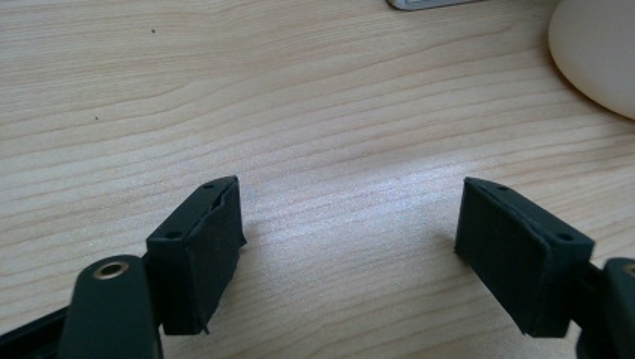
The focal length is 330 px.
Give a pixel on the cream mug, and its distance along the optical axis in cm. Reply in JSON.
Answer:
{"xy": [598, 51], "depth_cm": 12.1}

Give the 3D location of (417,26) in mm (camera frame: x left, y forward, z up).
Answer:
(-49, 159, 76)

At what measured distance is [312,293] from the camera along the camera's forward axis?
0.098 meters

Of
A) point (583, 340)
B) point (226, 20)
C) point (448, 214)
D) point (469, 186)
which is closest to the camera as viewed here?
point (583, 340)

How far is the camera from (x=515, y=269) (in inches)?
2.72

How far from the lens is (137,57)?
0.148 metres

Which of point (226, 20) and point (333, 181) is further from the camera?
point (226, 20)

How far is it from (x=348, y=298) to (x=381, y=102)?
7.9 cm

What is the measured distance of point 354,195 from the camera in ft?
0.374

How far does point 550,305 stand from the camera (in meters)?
0.063

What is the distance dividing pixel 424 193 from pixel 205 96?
0.315ft

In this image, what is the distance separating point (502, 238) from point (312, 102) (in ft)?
0.290

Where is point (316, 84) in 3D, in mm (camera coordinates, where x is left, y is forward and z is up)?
(0, 140, 41)

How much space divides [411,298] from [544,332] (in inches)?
1.44

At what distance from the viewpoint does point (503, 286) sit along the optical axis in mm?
73

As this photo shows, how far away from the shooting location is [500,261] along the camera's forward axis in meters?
0.074

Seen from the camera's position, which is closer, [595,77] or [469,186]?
[469,186]

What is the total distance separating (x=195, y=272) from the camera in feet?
0.209
